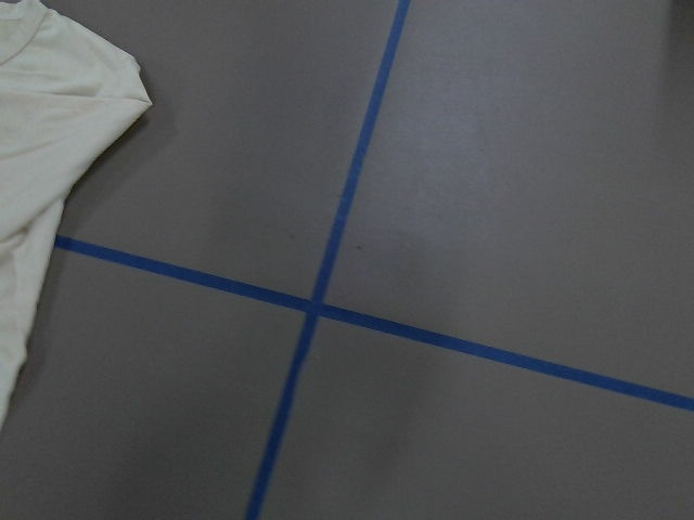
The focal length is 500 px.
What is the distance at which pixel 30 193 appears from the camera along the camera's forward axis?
0.404 m

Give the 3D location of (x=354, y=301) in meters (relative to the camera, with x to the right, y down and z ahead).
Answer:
(0.005, 0.034, 0.397)

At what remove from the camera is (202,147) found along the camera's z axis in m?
0.421

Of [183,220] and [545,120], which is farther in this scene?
[545,120]

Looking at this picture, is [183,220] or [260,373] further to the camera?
[183,220]

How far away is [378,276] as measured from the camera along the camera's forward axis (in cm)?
40.3

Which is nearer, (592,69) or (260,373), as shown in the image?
(260,373)

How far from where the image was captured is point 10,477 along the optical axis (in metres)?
0.356

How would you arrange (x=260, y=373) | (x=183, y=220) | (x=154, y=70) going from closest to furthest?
(x=260, y=373) → (x=183, y=220) → (x=154, y=70)

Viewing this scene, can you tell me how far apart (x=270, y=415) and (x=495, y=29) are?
390 mm

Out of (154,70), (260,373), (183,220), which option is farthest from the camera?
(154,70)

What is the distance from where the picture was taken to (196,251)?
1.313 feet

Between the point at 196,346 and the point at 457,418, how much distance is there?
206mm

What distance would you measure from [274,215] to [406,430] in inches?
7.78

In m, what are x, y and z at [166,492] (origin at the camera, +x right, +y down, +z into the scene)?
(-0.130, 0.168, 0.358)

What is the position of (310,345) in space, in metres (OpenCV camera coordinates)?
(-0.029, 0.067, 0.388)

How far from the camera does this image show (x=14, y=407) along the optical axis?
0.367 metres

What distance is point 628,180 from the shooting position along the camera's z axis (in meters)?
0.433

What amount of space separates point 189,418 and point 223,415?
25mm

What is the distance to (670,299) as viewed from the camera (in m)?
0.410

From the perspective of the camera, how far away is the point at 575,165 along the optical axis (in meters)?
0.434

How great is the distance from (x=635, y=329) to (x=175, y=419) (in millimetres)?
366

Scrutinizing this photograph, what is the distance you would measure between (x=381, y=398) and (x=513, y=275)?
0.146 metres
